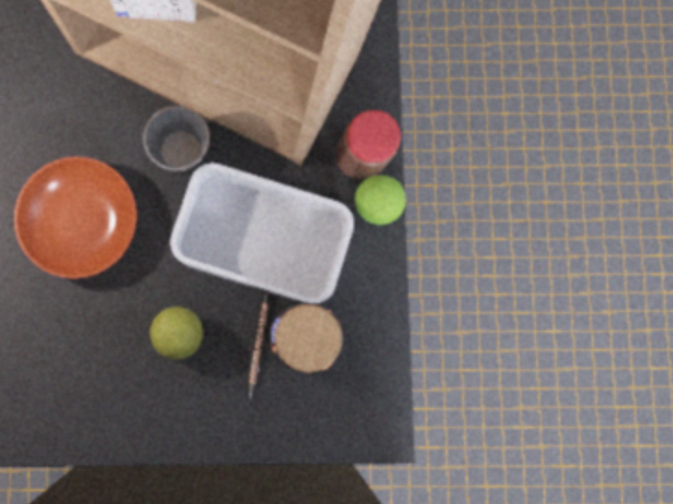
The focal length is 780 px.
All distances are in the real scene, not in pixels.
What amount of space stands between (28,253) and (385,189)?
0.469 meters

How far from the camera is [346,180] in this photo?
1065mm

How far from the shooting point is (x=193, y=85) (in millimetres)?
1040

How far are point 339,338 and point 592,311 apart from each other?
1.255m

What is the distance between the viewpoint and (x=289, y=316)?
922mm

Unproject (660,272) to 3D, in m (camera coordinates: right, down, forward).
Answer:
(0.793, 0.047, 2.044)

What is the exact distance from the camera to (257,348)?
1.023 meters

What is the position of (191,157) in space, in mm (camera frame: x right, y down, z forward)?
(-199, -129, 1040)

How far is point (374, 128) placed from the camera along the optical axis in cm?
95.5

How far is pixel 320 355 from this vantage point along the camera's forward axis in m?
0.922

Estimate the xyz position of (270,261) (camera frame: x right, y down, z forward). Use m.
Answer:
(-0.090, 0.012, 1.040)

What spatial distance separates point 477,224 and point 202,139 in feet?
3.692

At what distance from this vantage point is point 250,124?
1044 mm

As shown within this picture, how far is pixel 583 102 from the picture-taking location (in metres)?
2.064

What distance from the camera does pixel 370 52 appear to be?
1085 millimetres
